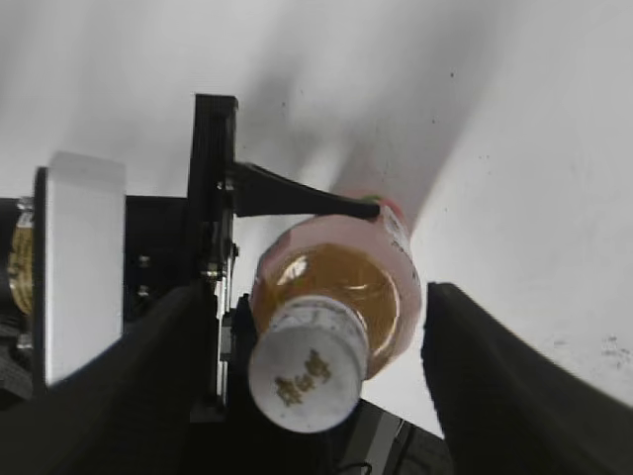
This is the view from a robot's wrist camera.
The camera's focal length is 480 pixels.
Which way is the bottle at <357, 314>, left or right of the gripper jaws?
right

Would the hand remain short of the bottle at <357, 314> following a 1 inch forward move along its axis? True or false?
false

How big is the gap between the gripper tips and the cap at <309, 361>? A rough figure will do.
Distance is 1 centimeter.

